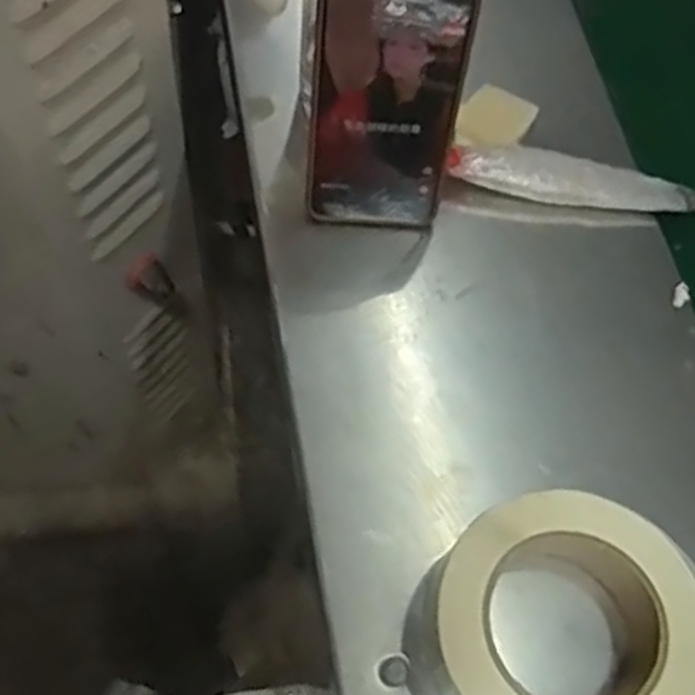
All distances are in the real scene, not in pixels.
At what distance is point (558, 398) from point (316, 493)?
145 millimetres

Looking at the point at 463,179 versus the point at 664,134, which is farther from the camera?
the point at 664,134

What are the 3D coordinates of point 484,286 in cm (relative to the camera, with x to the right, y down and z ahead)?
(7.9, -3.5, 48.9)

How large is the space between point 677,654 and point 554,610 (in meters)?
0.064

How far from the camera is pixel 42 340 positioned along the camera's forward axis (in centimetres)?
72.5

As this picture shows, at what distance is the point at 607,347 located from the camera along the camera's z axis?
1.568ft

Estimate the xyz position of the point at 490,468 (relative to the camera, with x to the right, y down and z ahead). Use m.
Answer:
(0.075, 0.065, 0.441)

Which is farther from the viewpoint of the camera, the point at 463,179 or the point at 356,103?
the point at 463,179

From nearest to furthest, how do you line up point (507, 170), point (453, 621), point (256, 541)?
1. point (453, 621)
2. point (507, 170)
3. point (256, 541)

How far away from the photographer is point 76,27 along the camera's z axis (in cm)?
49.7

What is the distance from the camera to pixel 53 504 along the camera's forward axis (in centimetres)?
106.3

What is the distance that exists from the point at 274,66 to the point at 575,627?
493mm

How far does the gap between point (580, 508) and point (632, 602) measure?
61mm

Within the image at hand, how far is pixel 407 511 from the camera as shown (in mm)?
429

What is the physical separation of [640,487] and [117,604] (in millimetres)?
772

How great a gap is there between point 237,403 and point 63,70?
689 millimetres

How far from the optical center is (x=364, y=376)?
1.490 feet

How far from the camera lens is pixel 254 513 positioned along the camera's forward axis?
1044mm

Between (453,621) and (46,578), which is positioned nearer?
(453,621)

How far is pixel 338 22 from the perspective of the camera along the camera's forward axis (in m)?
0.409

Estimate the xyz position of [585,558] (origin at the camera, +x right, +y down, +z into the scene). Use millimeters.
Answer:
(118, 106, 415)

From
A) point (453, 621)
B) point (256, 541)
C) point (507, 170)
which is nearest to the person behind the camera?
point (453, 621)

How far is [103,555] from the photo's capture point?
1.050 meters
